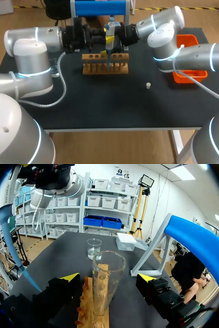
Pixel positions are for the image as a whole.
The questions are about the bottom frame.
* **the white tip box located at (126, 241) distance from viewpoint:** 0.45 m.
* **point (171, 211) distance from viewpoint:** 1.96 m.
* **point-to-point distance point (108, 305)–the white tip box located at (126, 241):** 0.34 m.
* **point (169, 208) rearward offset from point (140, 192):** 0.64 m.
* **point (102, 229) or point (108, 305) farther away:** Point (102, 229).
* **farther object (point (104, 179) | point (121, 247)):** Point (104, 179).
